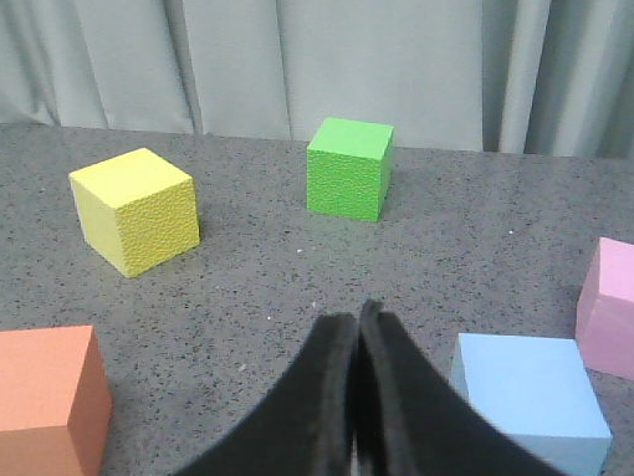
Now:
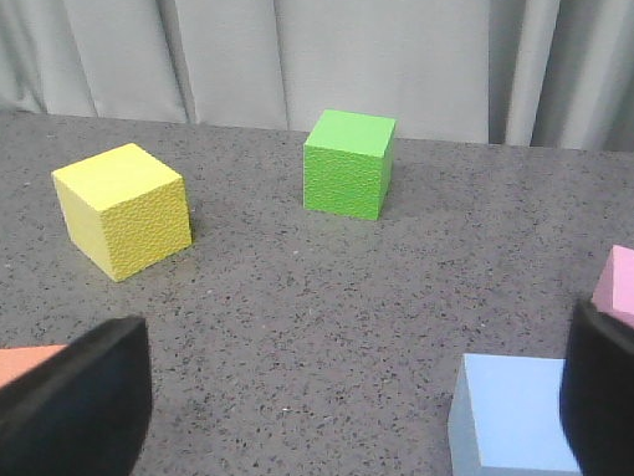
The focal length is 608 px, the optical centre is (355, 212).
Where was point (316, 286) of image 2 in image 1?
[319, 281]
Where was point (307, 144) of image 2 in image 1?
[309, 149]
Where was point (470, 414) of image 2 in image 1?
[465, 387]
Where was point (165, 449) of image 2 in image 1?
[178, 428]
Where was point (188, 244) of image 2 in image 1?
[196, 243]
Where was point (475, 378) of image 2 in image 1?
[469, 355]
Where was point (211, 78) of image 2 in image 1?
[218, 90]
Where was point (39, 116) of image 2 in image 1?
[52, 128]
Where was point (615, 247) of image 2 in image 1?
[602, 239]
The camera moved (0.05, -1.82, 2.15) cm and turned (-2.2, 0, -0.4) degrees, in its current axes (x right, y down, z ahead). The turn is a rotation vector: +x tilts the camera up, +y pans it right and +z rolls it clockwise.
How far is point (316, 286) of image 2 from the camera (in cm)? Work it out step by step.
In image 1: (319, 281)
Lens distortion: small
Without the rotation = (319, 281) rotated by (2.2, 0, 0.4) degrees = (319, 257)
Parallax in y = 257 − 286 = -29 px
Pixels from centre = 257 − 212 = 45 px
Depth = (focal length × move down − pixels from centre × move ahead) / parallax = (608 × (-1.82) − 45 × 2.15) / (-29) = (-1106.56 − 96.75) / (-29) = -1203.31 / (-29) = 41.5 cm
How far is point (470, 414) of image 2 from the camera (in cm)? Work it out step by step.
In image 1: (465, 387)
Lens distortion: small
Without the rotation = (465, 387) rotated by (2.2, 0, 0.4) degrees = (463, 363)
Parallax in y = 363 − 414 = -51 px
Pixels from centre = 363 − 212 = 151 px
Depth = (focal length × move down − pixels from centre × move ahead) / parallax = (608 × (-1.82) − 151 × 2.15) / (-51) = (-1106.56 − 324.65) / (-51) = -1431.21 / (-51) = 28.1 cm
